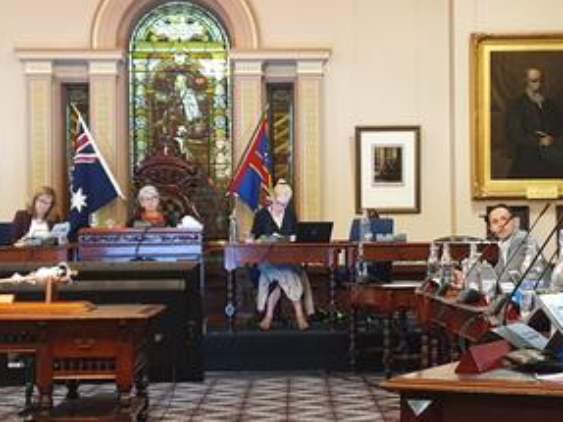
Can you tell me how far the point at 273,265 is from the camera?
11405 millimetres

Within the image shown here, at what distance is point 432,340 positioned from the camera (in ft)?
25.4

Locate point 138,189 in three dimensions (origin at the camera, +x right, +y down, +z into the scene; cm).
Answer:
(-177, -27, 1376)

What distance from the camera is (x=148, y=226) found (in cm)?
1131

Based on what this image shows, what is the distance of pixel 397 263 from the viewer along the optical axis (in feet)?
40.4

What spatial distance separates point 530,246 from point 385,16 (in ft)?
28.4

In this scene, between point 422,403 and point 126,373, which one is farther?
point 126,373

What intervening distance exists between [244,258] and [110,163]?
3.37 metres

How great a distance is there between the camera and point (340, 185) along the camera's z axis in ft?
45.5

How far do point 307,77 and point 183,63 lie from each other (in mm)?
1610

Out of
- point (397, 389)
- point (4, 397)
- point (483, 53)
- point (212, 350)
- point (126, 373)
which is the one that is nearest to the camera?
point (397, 389)

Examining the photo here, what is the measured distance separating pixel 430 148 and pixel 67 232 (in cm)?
466

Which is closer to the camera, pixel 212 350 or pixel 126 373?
pixel 126 373

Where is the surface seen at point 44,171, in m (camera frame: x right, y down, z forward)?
(-2.90, -0.48, 13.53)

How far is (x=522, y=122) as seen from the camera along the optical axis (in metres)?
13.5

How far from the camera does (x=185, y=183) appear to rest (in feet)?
45.0

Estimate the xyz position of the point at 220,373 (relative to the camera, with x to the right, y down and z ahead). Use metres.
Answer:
(-0.57, 1.51, 10.34)

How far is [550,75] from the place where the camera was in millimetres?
13480

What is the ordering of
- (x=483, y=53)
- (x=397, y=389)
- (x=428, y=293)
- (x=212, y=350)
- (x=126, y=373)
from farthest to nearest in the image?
(x=483, y=53)
(x=212, y=350)
(x=428, y=293)
(x=126, y=373)
(x=397, y=389)

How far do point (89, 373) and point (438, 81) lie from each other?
9.07 meters

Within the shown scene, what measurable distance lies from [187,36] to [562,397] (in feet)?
40.2

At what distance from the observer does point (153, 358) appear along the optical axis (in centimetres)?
928

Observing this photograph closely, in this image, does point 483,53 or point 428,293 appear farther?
point 483,53
